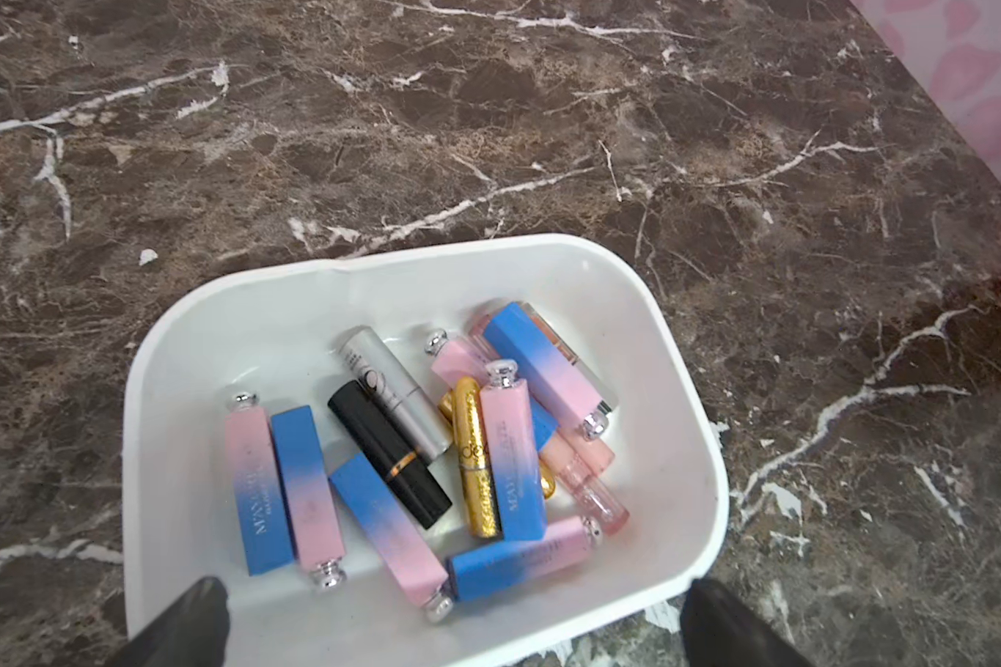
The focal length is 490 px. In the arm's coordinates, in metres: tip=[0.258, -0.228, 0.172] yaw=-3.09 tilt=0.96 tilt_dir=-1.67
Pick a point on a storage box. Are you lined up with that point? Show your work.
Storage box: pixel (342, 653)
Going straight down, the gripper lands at: (384, 597)
Gap right in the image ≈ -0.018 m
Gap up in the image ≈ -0.020 m
Image right, in the arm's axes = (cos(yaw), sin(yaw)) = (cos(-3.09), sin(-3.09)) = (-0.999, -0.052)
Image up, in the arm's axes = (-sin(yaw), cos(yaw)) = (0.052, -0.999)
Move = gap right * image right + gap up * image up = -0.018 * (-0.999, -0.052) + (-0.020) * (0.052, -0.999) = (0.017, 0.021) m
Target = tip + move = (0.258, -0.228) + (0.017, 0.021) = (0.275, -0.207) m
Length of the move = sqrt(0.017^2 + 0.021^2) = 0.027 m
Lined up (within 0.02 m)? 0.027 >= 0.02, so no
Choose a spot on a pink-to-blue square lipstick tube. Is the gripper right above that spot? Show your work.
Pink-to-blue square lipstick tube: pixel (248, 430)
Going straight down, the gripper lands at: (384, 597)
Gap right in the image ≈ -0.071 m
Gap up in the image ≈ 0.067 m
Image right, in the arm's axes = (cos(yaw), sin(yaw)) = (cos(-3.09), sin(-3.09)) = (-0.999, -0.052)
Image up, in the arm's axes = (-sin(yaw), cos(yaw)) = (0.052, -0.999)
Move = gap right * image right + gap up * image up = -0.071 * (-0.999, -0.052) + 0.067 * (0.052, -0.999) = (0.074, -0.063) m
Target = tip + move = (0.258, -0.228) + (0.074, -0.063) = (0.332, -0.291) m
Length of the move = sqrt(0.074^2 + (-0.063)^2) = 0.097 m
Lined up (within 0.02 m)? 0.097 >= 0.02, so no
